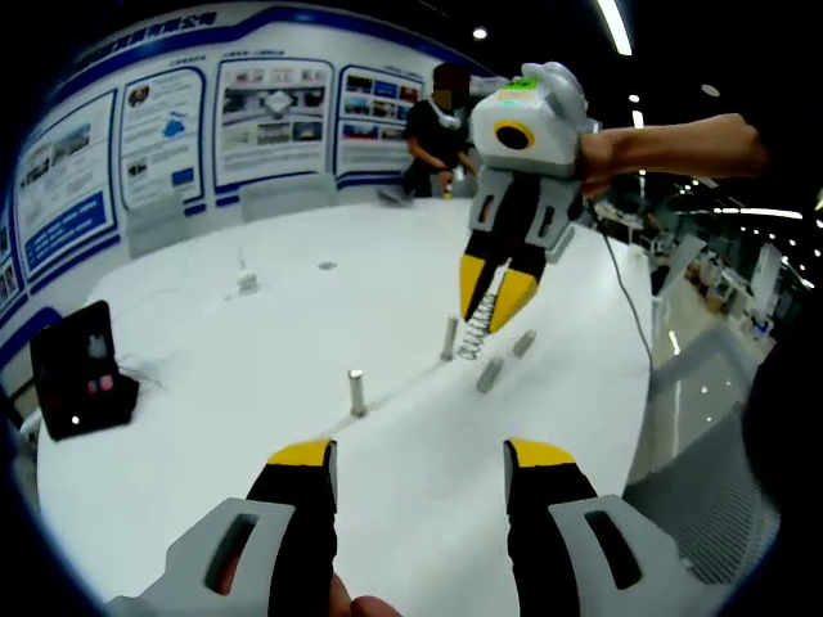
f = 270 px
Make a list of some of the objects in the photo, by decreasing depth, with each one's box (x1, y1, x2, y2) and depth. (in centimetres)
- wall poster: [336, 67, 424, 177], 189.8 cm
- gray mesh chair: [239, 174, 337, 222], 91.4 cm
- silver metal cylinder: [513, 329, 536, 359], 35.8 cm
- silver metal cylinder: [440, 316, 458, 361], 32.4 cm
- silver metal cylinder: [476, 356, 504, 393], 30.1 cm
- silver metal cylinder: [348, 369, 368, 418], 21.7 cm

